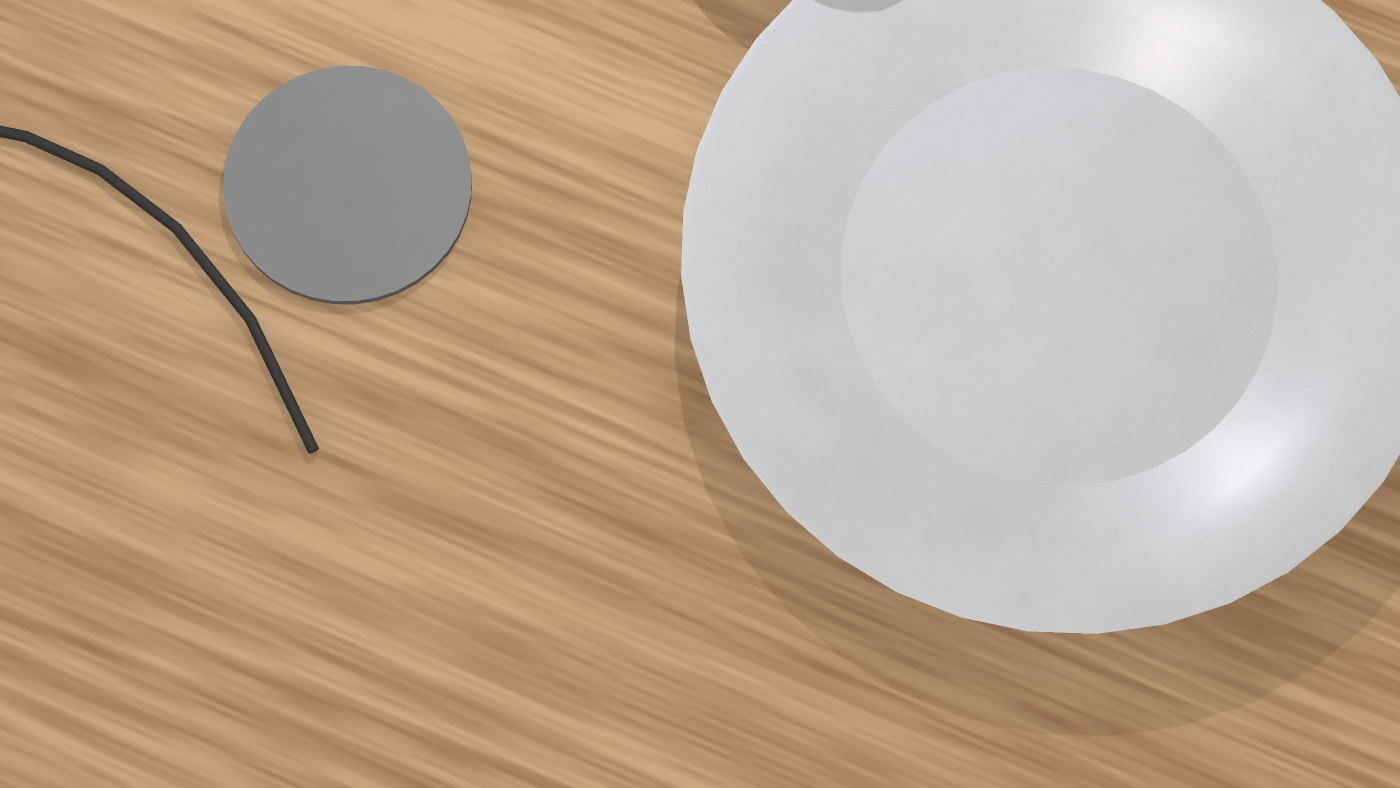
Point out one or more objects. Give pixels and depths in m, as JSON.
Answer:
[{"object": "plate", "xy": [1055, 294], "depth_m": 1.313}]

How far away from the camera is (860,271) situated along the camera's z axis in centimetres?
131.4

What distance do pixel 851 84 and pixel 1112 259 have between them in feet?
0.366

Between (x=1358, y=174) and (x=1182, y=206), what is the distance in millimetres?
62

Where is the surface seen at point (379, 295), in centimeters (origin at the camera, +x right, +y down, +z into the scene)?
(-11.3, -3.5, 131.0)

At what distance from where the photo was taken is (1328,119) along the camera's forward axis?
4.328 ft

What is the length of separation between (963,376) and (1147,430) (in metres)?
0.067

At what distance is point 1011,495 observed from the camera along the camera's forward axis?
4.238ft

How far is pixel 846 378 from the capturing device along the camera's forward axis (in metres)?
1.301

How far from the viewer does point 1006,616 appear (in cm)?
126.2

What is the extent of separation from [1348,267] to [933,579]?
0.616 feet

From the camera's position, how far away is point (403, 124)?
132.7cm

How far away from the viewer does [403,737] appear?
1273 millimetres

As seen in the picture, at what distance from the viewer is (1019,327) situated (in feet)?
4.297

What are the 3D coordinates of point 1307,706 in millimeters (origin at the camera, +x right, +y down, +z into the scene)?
(209, 107, 1279)
